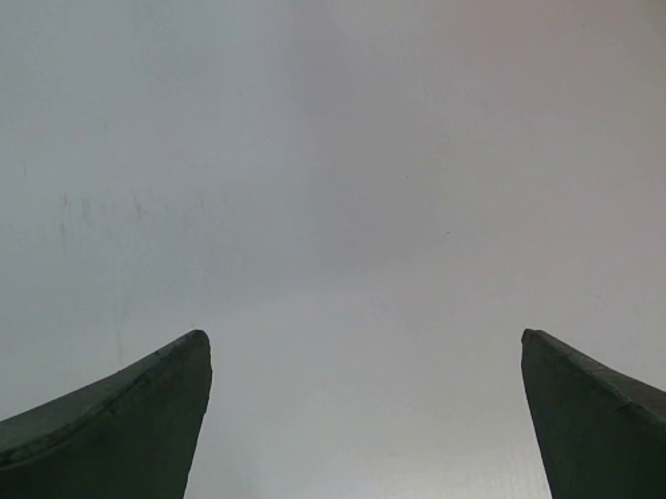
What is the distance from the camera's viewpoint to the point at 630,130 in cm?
37.1

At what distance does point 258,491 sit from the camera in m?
0.320

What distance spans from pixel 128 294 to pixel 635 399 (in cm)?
31.5

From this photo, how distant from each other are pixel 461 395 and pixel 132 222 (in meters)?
0.243

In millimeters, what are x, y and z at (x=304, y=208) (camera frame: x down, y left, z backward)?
(-27, 19, -356)

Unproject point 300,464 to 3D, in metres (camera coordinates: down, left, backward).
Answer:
(0.136, 0.021, -0.323)

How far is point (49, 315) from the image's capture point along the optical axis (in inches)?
13.37

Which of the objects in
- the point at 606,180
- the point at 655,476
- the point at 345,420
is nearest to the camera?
the point at 655,476

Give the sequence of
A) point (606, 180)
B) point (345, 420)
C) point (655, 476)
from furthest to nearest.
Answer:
point (606, 180) → point (345, 420) → point (655, 476)

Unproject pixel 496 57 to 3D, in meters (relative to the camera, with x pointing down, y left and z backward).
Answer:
(-0.141, -0.120, -0.381)

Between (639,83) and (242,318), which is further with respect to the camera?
(639,83)

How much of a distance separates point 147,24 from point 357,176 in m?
0.182

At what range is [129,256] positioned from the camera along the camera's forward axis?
34.8cm

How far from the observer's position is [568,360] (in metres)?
0.111

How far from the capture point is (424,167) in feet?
1.192

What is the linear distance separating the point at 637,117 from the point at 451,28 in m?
0.152

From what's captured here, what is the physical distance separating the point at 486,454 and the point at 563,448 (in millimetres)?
235

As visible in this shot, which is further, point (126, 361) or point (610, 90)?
point (610, 90)

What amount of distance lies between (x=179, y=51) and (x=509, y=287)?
280 millimetres

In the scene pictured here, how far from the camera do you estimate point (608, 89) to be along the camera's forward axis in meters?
0.378

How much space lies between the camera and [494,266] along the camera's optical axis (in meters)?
0.350

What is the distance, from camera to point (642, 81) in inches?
14.94
